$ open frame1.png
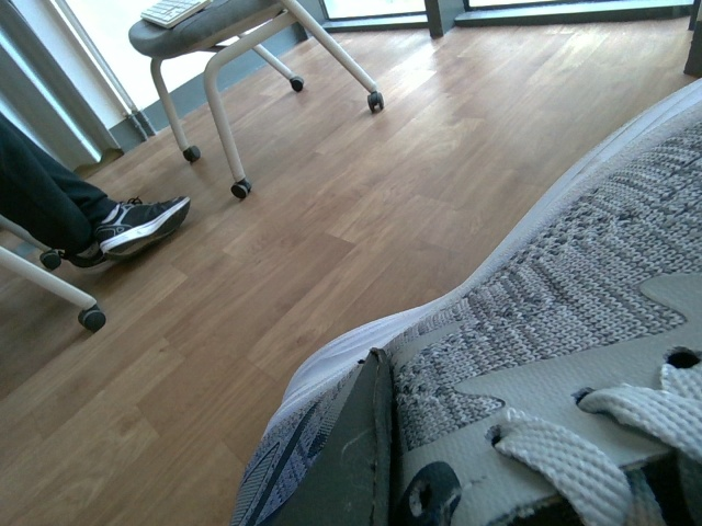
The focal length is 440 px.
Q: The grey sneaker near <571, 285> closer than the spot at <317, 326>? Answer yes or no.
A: Yes.
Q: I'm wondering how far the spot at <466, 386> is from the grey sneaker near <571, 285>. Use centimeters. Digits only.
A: 3.0
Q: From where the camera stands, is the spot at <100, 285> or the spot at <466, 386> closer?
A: spot at <466, 386>
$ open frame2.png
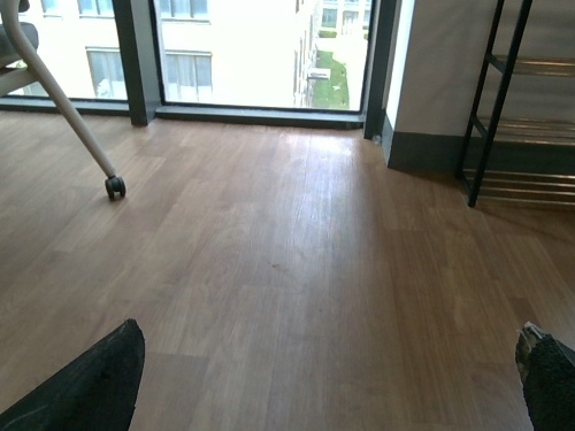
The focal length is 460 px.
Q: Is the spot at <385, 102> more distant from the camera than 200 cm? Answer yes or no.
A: No.
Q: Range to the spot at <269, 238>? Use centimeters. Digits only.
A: 101.9
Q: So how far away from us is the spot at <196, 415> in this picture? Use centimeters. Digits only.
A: 62.7
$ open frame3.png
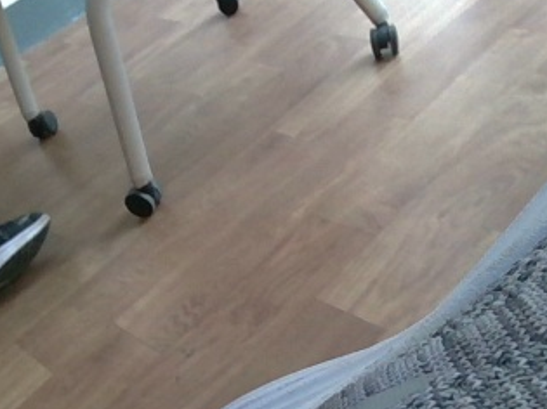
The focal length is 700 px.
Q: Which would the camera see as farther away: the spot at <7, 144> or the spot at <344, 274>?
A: spot at <7, 144>
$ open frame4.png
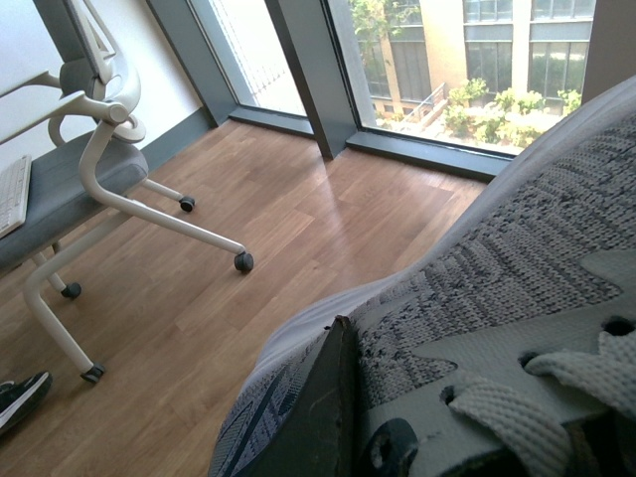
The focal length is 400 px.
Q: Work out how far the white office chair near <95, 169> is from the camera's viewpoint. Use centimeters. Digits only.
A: 81.8
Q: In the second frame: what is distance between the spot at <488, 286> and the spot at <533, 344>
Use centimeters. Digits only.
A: 86.8
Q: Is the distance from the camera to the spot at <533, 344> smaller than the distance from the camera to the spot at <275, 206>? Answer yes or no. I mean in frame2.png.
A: Yes.
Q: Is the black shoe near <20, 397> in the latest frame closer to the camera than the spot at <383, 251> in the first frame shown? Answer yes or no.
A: No.
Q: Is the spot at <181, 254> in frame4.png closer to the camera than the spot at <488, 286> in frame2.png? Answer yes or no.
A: No.
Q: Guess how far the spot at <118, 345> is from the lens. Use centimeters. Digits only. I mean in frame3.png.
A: 87.6
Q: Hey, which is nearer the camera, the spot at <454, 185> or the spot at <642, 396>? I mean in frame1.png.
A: spot at <642, 396>
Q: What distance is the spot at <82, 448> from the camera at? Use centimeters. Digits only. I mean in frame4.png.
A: 94.5
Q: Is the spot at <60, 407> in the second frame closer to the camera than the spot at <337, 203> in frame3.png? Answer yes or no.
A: Yes.
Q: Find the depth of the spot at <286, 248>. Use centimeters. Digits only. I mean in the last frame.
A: 122.8
